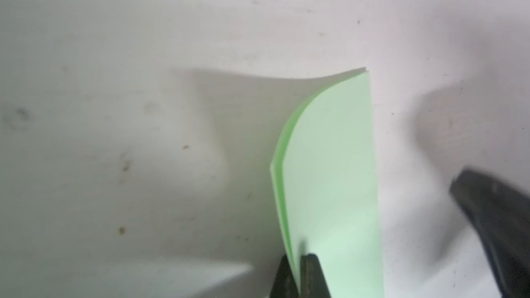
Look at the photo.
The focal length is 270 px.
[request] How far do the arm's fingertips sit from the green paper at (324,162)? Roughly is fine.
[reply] 4 cm
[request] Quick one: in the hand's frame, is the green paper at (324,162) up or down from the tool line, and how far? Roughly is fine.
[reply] 3 cm up
